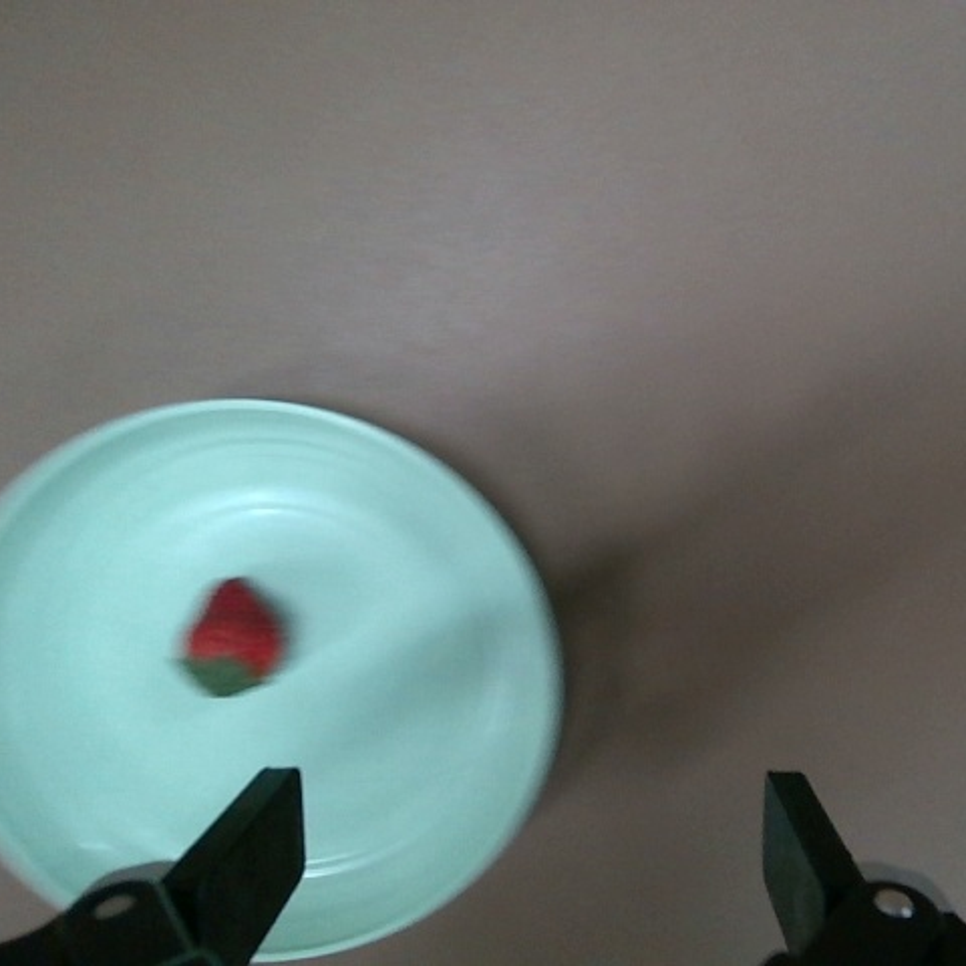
Would the tool's pointing direction hit within 32 millimeters of the mint-green plate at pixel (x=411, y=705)? Yes or no?
No
Is the gripper going to be short of the red strawberry even after moving 150 millimeters in the direction it points? Yes or no?
No
What advance is still needed to bring the fingertips level with the mint-green plate?
Roughly 117 millimeters ahead of the tips.
How far above or below the gripper's pointing line is the red strawberry in the wrist camera image?
I'd say 8 millimeters up.
